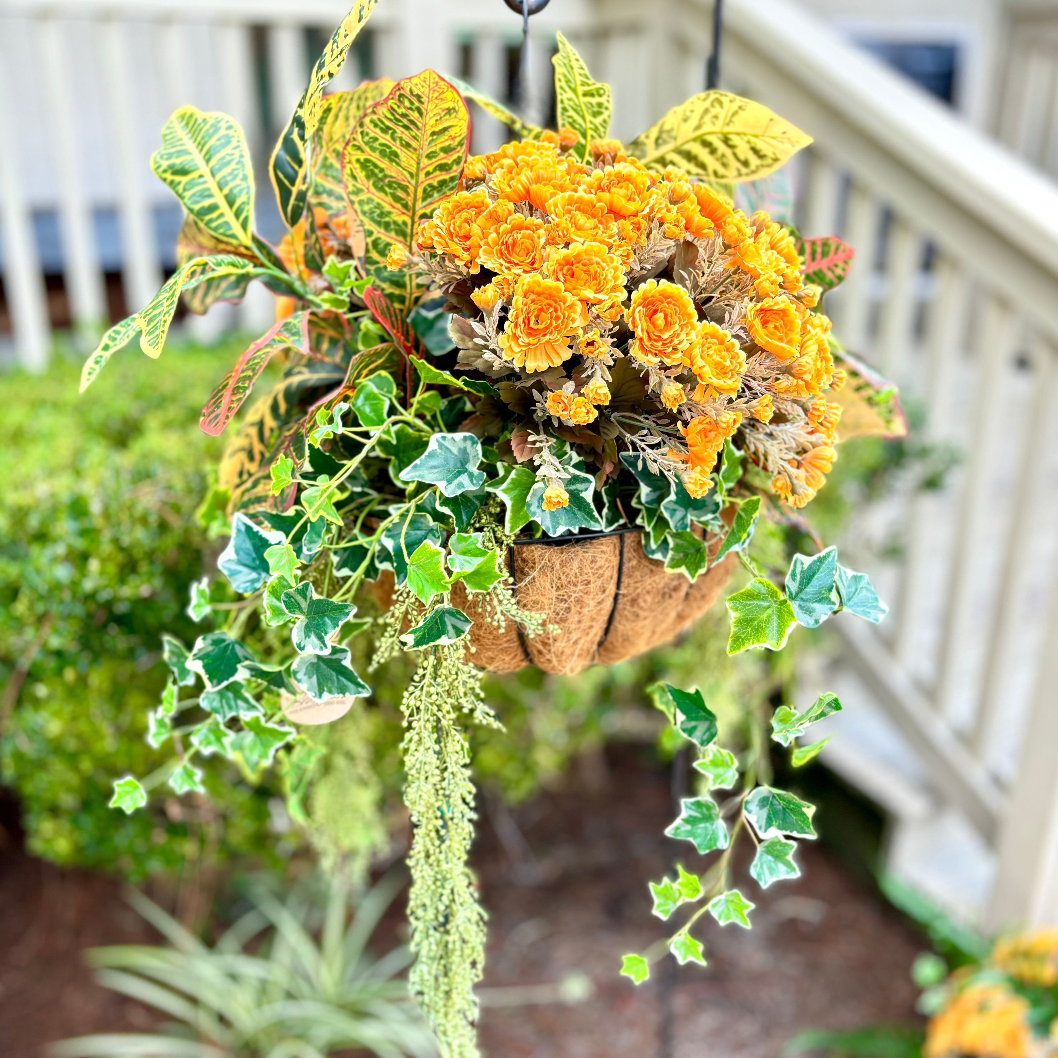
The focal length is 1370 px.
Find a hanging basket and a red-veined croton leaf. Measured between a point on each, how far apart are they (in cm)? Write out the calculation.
Hanging basket: pixel (589, 603), depth ≈ 107.3 cm
Red-veined croton leaf: pixel (252, 370), depth ≈ 102.0 cm
Difference in the image plane ≈ 30.8 cm
Depth difference = 107.3 - 102.0 = 5.3 cm
Straight-line distance = √(difference in the image plane² + depth difference²) = √(30.8² + 5.3²) = 31.3 cm
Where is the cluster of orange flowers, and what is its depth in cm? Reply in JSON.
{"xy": [621, 306], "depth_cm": 95.7}
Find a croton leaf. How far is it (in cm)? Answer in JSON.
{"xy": [403, 171], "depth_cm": 101.5}
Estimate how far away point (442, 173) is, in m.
1.018
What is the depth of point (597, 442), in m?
1.014
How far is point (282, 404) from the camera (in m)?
1.162
